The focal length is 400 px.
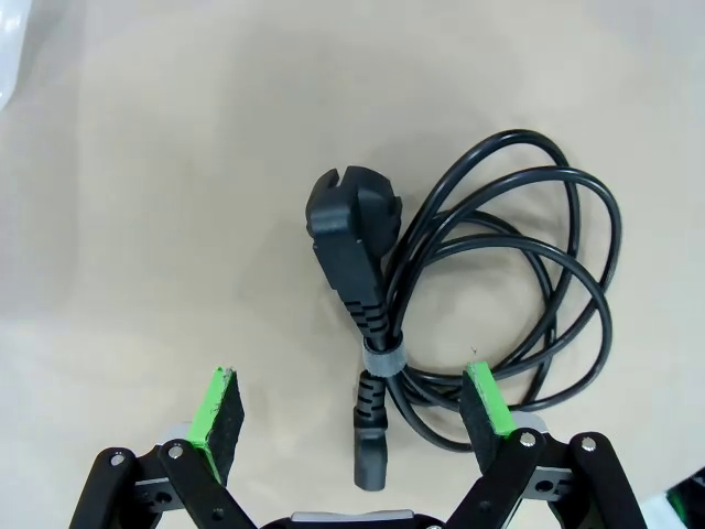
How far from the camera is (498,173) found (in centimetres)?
17.5

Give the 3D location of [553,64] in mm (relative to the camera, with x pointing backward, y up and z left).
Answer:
(-164, 105, -102)

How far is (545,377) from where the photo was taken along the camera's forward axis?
20.7 cm

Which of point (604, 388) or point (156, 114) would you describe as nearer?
point (156, 114)

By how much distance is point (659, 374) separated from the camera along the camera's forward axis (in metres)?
0.226

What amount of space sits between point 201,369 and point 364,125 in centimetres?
13.6

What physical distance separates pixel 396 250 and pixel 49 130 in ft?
0.569

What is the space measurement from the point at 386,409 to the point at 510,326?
0.077 m

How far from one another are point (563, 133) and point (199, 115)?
0.567 ft

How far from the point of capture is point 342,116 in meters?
0.161

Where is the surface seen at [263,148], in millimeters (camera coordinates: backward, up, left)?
(-160, 52, 37)

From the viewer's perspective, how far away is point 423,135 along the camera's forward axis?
0.546ft

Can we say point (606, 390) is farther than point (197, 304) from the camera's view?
Yes

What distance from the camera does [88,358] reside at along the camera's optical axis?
0.171 meters

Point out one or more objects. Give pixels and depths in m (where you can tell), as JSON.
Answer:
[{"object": "round moulded plug", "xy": [355, 259], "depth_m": 0.132}, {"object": "bench", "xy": [144, 220], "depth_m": 0.160}, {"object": "grey band", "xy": [381, 360]}]

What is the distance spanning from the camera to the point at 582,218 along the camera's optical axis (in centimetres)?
18.6

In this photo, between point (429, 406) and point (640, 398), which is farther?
point (640, 398)

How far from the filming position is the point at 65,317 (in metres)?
0.165
